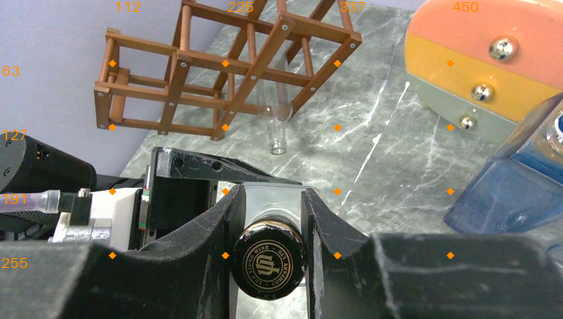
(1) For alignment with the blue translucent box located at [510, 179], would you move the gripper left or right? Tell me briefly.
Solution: Right, that's it.
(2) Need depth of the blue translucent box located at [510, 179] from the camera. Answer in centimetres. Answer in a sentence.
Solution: It's 21 cm away.
